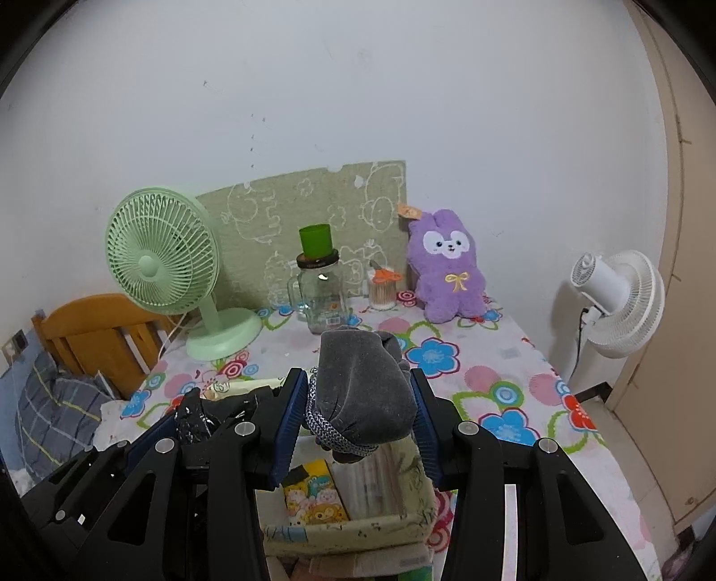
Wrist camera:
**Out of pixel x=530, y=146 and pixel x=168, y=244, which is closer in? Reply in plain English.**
Between pixel x=530, y=146 and pixel x=168, y=244, the lens is nearest to pixel x=168, y=244.

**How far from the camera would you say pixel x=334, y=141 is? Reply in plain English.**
From the lens, pixel x=334, y=141 is about 0.459 metres away.

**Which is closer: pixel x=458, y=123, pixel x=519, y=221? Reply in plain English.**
When pixel x=458, y=123 and pixel x=519, y=221 are compared by distance to the camera, the closer is pixel x=458, y=123.

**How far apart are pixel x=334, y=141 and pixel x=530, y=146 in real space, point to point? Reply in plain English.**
Pixel x=334, y=141 and pixel x=530, y=146 sit about 0.441 metres from each other.

